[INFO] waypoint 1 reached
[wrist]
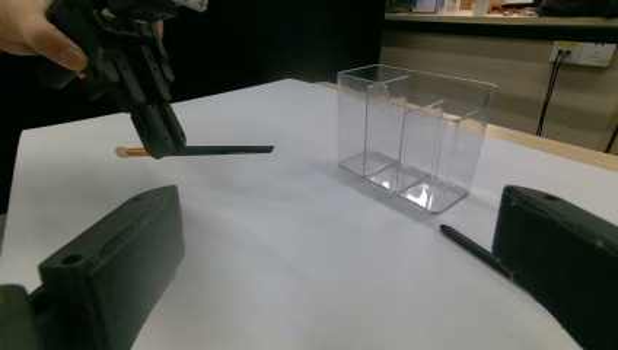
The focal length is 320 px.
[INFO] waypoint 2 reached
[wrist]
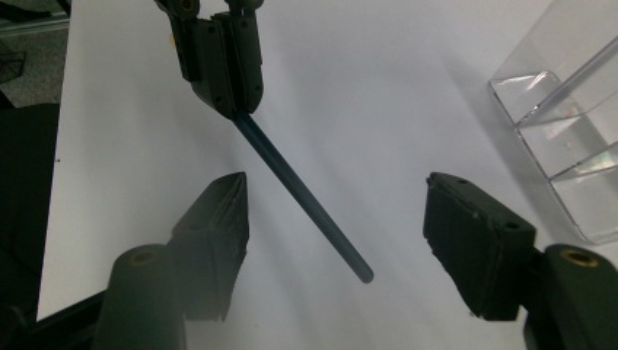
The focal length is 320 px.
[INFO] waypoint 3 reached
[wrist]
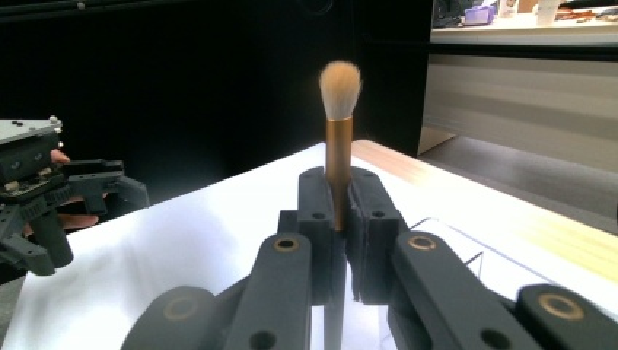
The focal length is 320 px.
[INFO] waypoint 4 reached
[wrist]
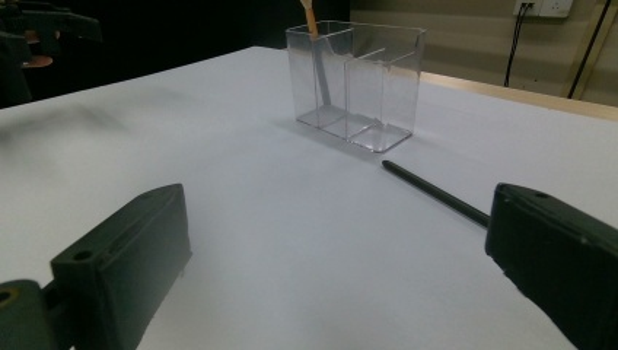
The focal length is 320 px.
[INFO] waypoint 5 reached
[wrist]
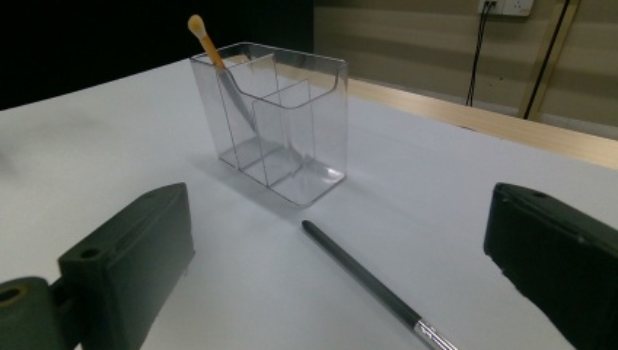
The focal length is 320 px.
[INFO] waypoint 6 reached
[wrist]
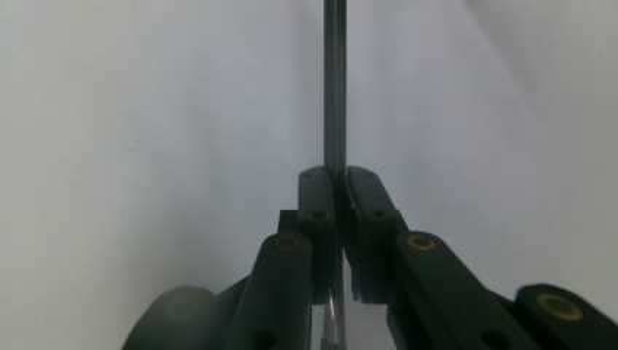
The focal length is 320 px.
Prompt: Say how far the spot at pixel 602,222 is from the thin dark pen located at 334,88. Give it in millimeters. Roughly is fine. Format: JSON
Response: {"value_mm": 135}

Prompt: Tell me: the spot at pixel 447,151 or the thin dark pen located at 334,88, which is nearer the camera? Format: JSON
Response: {"value": "thin dark pen located at 334,88"}

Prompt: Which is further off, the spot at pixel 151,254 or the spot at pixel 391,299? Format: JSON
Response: {"value": "spot at pixel 151,254"}

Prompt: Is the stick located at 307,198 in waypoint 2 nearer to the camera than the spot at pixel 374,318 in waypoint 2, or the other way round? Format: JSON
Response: {"value": "stick located at 307,198 in waypoint 2"}

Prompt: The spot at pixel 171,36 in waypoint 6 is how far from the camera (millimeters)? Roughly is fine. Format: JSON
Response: {"value_mm": 158}

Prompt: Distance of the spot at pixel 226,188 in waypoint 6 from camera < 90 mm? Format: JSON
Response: {"value": false}

